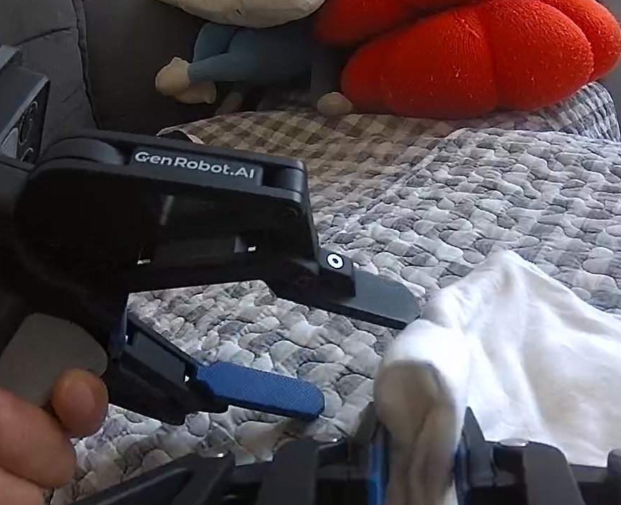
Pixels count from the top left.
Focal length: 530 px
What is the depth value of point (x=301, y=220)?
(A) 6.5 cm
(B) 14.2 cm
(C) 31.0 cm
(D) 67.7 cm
(B) 14.2 cm
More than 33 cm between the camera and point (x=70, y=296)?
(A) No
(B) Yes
(A) No
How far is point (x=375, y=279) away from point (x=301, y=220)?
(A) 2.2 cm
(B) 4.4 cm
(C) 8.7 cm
(B) 4.4 cm
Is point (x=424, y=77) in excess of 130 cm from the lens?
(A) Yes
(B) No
(B) No
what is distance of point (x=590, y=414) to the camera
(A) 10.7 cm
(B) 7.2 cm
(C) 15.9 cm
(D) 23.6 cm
(C) 15.9 cm
